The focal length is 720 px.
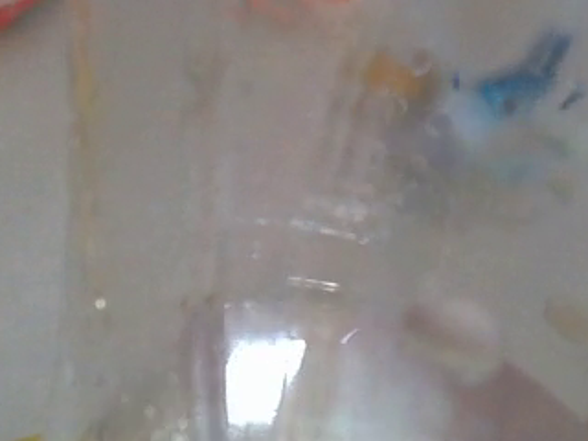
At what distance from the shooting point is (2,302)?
0.336 meters

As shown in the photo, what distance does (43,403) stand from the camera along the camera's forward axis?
327 millimetres

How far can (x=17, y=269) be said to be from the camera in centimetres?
34.3

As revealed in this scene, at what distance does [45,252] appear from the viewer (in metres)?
0.350
